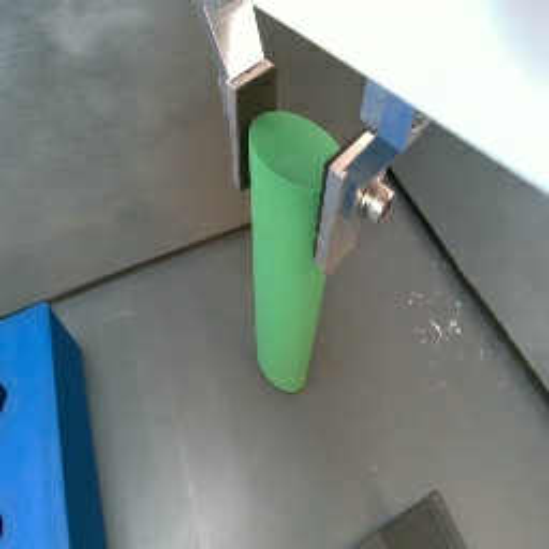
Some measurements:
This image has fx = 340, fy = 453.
The point at (264, 530) is at a depth of 0.206 m.
The point at (129, 24) is at a depth of 0.260 m.
The tall green peg at (286, 258) is at a depth of 0.155 m.
The point at (183, 31) is at a depth of 0.272 m.
